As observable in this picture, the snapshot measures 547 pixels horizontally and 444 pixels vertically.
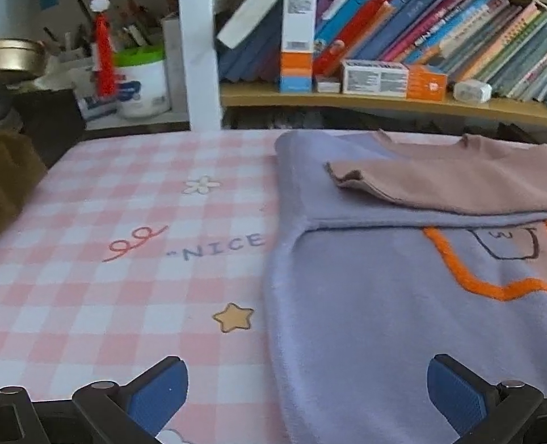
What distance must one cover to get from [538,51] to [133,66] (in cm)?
61.6

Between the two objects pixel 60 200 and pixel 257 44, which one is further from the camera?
pixel 257 44

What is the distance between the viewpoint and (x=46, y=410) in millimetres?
81

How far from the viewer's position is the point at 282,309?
24.9 cm

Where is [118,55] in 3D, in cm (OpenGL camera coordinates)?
(-23.4, 25.1, -57.1)

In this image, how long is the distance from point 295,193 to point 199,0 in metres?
0.286

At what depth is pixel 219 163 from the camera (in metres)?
0.458

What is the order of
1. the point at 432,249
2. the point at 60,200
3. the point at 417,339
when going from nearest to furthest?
the point at 417,339
the point at 432,249
the point at 60,200

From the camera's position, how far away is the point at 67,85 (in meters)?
0.615

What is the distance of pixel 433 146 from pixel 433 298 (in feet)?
0.937

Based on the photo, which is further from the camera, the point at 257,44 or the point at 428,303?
the point at 257,44

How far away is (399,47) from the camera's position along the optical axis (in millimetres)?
559

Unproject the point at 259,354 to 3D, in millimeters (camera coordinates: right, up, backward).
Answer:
(-9, -76, -238)

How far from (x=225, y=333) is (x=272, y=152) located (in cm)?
27.2

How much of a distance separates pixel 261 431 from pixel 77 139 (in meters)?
0.506

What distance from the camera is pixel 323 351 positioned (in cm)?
22.6

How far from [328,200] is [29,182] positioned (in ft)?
0.991

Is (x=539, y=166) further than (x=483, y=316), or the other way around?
(x=539, y=166)

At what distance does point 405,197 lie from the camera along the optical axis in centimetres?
34.5

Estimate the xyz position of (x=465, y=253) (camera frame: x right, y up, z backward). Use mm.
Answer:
(147, -22, -301)

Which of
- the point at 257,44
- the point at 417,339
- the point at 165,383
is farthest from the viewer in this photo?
the point at 257,44

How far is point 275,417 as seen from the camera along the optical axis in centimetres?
20.0

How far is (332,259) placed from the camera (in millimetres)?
299
